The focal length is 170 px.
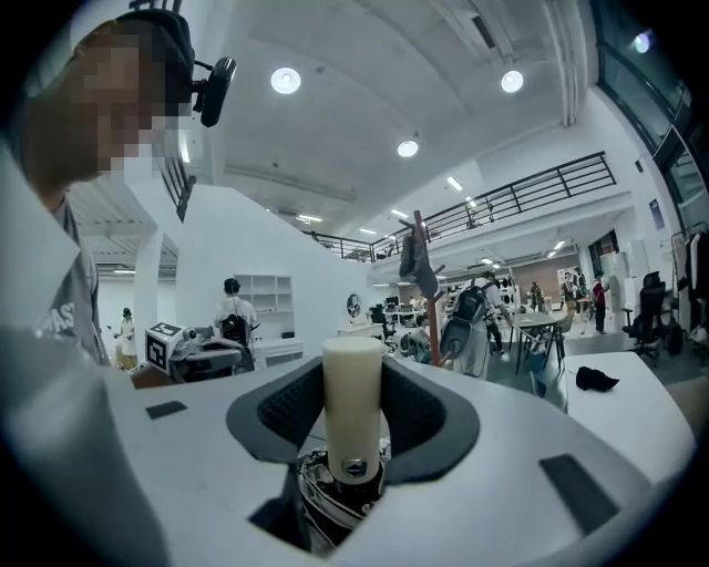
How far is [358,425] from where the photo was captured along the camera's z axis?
0.080 m

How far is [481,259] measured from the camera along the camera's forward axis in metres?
4.662

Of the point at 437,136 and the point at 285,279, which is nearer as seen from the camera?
the point at 285,279

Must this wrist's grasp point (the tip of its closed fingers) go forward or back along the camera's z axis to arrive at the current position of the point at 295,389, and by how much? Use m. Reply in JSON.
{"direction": "back", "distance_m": 0.037}

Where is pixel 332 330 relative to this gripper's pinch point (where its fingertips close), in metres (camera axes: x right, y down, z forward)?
(-0.462, 1.027, 3.353)

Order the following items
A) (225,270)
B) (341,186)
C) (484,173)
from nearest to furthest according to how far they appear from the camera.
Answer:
(225,270)
(484,173)
(341,186)

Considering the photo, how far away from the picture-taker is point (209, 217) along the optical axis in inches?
86.36

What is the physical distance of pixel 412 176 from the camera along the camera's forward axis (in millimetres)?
4793

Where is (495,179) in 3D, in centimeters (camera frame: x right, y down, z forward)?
(364.0, -258.8, 319.1)

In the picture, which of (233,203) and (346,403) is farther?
(233,203)

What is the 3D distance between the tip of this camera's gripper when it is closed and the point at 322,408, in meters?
0.035

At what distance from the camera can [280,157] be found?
4027 millimetres

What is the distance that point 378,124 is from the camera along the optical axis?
10.996 ft

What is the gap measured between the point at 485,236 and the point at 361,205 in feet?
15.372

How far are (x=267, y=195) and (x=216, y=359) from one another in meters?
6.802

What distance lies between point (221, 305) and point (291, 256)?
1515 millimetres

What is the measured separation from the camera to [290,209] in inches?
251.90

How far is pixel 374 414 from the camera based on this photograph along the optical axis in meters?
0.084

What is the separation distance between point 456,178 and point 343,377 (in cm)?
634.4

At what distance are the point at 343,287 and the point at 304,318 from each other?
1.213 metres

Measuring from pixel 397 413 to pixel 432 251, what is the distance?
15.804ft

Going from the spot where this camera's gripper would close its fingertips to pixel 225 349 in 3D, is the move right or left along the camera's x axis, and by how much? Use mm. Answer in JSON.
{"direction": "left", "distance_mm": 238}

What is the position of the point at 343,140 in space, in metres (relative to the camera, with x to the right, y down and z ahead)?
(-0.299, -3.808, 3.785)

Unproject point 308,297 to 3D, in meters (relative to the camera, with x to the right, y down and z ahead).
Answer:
(-0.905, 0.342, 3.187)

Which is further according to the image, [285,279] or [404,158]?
[404,158]

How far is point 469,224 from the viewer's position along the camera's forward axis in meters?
3.781

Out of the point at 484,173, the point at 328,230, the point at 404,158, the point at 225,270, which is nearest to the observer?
the point at 225,270
